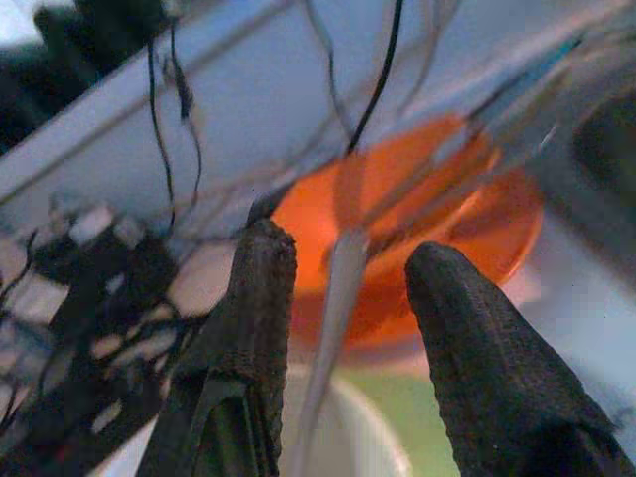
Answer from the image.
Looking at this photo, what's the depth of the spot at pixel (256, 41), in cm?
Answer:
40.5 centimetres
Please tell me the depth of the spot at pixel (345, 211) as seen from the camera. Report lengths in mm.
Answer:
352 millimetres
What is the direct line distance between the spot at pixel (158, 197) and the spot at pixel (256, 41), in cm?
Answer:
23.4 centimetres
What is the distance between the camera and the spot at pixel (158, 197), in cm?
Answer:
51.9 centimetres
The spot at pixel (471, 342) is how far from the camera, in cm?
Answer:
6.7 centimetres
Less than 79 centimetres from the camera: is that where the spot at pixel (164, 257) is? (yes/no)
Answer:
Yes
